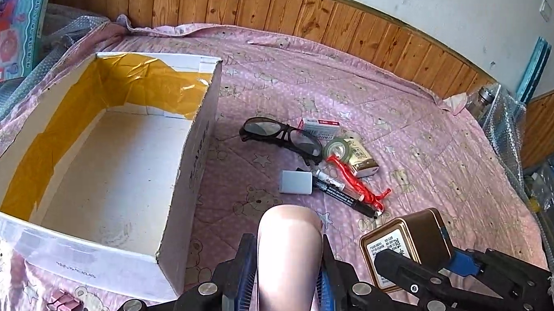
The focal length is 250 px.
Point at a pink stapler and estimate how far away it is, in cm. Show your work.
Location: (289, 239)
Opposite edges: (256, 271), (318, 273)
Size in pixels = √((318 − 256)² + (273 − 271)²) = 62 px
Actual size ≈ 2.4 cm
Distance from the camera = focal length × actual size / size in pixels = 250 × 2.4 / 62 = 9.7 cm
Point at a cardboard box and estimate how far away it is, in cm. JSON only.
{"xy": [91, 193], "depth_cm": 26.6}
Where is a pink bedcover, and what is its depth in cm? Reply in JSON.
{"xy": [435, 156], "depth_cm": 54.1}
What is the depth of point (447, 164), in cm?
53.6
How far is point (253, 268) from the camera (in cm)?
10.3
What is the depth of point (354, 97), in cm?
62.2
